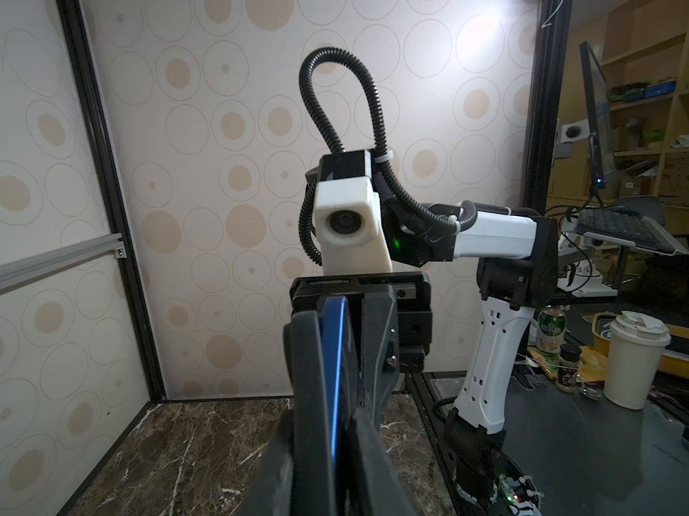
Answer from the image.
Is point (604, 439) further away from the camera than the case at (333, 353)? Yes
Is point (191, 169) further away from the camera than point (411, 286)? Yes
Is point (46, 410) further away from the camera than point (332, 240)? Yes
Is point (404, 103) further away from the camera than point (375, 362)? Yes
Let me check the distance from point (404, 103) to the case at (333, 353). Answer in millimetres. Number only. 696
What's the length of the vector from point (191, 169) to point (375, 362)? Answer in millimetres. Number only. 699
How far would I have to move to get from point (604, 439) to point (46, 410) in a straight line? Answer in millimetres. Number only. 1117
